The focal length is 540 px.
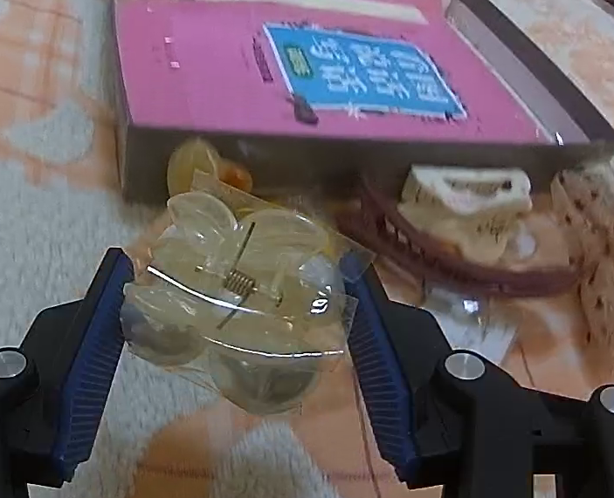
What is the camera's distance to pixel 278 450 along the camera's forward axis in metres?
0.159

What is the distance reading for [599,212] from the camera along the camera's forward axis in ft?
0.752

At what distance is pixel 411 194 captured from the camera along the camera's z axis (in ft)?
0.782

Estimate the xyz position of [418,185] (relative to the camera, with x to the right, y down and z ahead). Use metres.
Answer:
(0.049, -0.027, 0.231)

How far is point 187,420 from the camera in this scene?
0.156 meters

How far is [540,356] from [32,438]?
0.201 metres

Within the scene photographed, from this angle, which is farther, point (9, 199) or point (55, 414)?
point (9, 199)

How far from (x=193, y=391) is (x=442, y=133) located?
0.217 metres

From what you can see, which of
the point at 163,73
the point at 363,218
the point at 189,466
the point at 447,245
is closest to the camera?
the point at 189,466

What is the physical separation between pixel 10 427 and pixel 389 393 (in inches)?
2.25

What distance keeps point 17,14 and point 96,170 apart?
0.445 ft

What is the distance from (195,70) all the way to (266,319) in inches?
8.17

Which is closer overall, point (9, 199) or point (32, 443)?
point (32, 443)

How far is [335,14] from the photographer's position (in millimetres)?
370

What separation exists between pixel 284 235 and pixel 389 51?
26.8 centimetres

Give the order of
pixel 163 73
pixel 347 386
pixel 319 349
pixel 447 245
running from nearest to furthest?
pixel 319 349 < pixel 347 386 < pixel 447 245 < pixel 163 73

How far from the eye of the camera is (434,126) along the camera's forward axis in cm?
31.0

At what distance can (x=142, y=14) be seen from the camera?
296mm

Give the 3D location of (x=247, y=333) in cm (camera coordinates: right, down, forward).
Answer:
(-1.1, 1.6, 10.1)

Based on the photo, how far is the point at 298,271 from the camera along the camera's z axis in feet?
0.380

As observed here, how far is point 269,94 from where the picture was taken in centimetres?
28.1

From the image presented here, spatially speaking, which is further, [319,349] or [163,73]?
[163,73]

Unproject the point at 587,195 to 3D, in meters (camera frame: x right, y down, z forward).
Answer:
(0.131, -0.018, 0.226)
